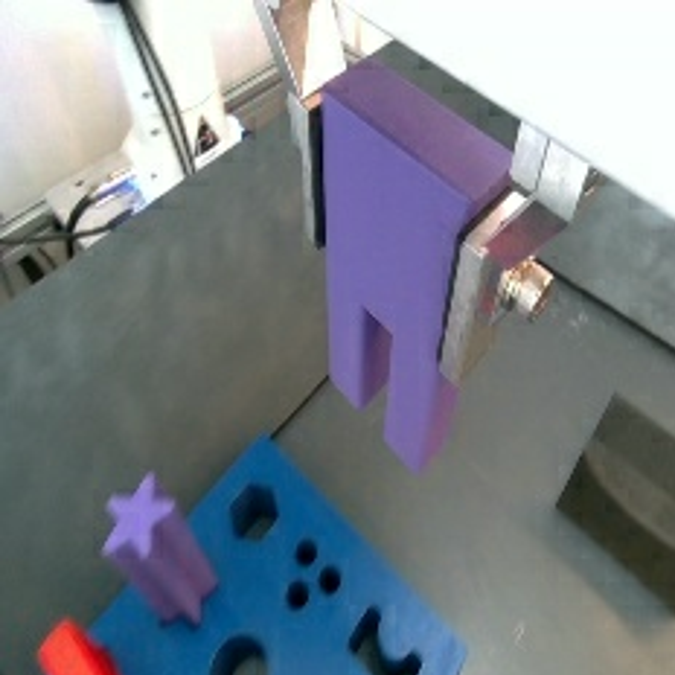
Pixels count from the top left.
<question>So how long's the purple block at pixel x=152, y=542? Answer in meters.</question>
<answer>About 0.099 meters.</answer>
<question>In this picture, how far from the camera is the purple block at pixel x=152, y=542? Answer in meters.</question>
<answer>About 0.279 meters from the camera.</answer>
